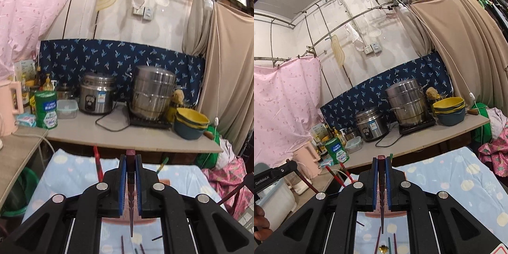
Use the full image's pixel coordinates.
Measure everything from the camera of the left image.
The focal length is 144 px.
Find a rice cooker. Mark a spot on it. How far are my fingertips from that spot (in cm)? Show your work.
Where the fingertips would meet: pixel (130, 158), depth ≈ 13.1 cm
Rice cooker: pixel (96, 95), depth ≈ 87.8 cm
Forward = object depth - fingertip depth = 87.8 - 13.1 = 74.7 cm
Right of the fingertips ≈ -21.4 cm
Down from the fingertips ≈ -19.3 cm
Distance = √(forward² + right² + down²) = √(74.7² + (-21.4)² + (-19.3)²) = 80.1 cm
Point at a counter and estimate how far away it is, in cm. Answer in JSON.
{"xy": [130, 137], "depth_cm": 77.4}
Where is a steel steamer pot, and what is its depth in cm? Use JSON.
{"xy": [154, 93], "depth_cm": 82.7}
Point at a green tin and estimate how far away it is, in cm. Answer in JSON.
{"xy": [46, 109], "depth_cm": 62.7}
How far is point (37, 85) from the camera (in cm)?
90.1
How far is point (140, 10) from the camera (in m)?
0.967
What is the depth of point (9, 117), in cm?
49.4
